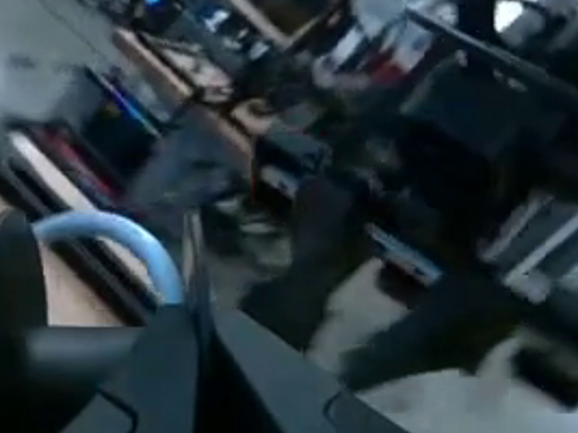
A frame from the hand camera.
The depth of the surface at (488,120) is 311 mm.
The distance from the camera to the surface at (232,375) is 85 mm.
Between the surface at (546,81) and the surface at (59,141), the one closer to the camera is the surface at (546,81).
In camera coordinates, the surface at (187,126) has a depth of 2291 mm.
